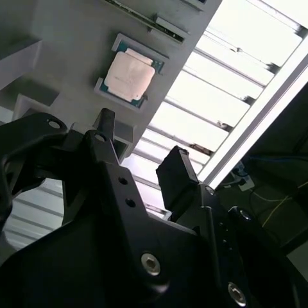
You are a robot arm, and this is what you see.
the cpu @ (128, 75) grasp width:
43 mm
